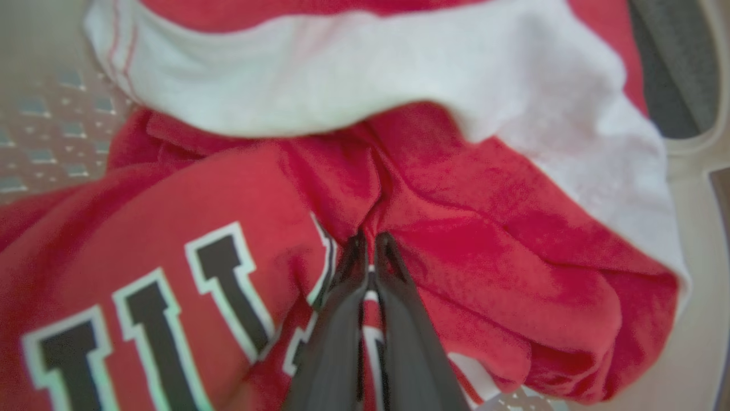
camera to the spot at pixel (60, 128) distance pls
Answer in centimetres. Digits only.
9.1
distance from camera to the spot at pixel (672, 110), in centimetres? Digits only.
15.8
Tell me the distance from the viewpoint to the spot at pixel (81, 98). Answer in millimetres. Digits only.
88
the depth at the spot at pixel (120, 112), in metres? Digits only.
0.108
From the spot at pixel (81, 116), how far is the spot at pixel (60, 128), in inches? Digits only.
0.3
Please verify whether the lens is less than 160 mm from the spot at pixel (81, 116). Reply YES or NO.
YES.
